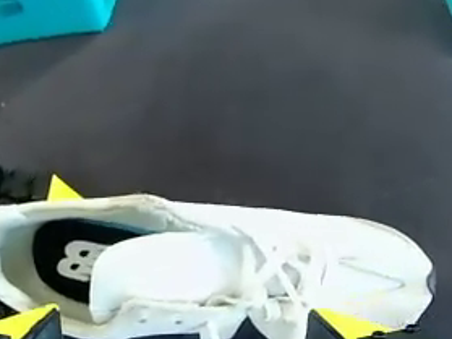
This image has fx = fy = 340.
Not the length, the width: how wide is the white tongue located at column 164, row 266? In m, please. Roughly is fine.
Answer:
0.03 meters
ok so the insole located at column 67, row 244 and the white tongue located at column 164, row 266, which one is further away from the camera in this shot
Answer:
The insole
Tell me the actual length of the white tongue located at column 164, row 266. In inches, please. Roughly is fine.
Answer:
3 inches
